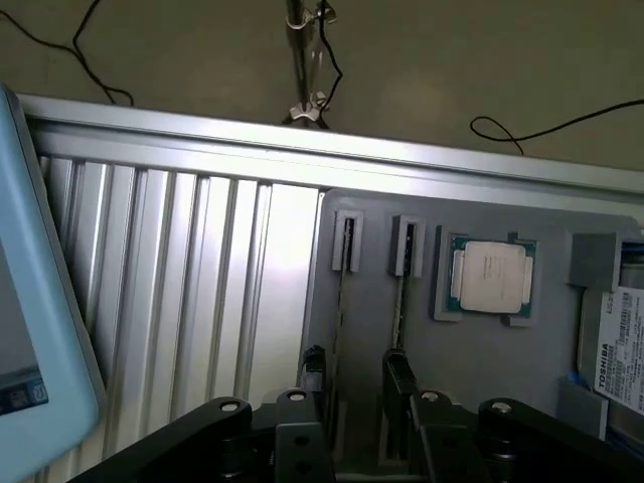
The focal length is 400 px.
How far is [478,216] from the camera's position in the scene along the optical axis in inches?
9.78

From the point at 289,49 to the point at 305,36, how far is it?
73.3 centimetres

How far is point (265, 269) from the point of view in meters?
0.253

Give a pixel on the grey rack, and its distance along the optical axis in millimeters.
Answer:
(483, 372), 248 millimeters

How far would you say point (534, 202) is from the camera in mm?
256

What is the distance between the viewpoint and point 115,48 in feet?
3.590

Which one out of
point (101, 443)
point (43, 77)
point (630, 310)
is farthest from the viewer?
point (43, 77)

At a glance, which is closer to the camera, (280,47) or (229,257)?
(229,257)

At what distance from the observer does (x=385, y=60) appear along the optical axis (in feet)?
3.682

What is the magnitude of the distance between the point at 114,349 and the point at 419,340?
0.192 meters

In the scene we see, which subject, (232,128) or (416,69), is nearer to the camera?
(232,128)

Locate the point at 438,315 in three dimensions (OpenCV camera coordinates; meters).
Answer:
(0.071, 0.042, 0.239)

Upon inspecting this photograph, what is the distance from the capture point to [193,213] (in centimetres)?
25.4

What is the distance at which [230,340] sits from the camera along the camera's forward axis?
0.253m

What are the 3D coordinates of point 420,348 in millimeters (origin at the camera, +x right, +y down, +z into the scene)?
(62, 64, 247)

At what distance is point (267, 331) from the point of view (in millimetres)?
253

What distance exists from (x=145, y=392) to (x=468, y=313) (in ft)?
0.690

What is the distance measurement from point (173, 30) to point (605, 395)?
49.44 inches

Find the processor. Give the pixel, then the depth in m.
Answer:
(491, 278), 0.236 m
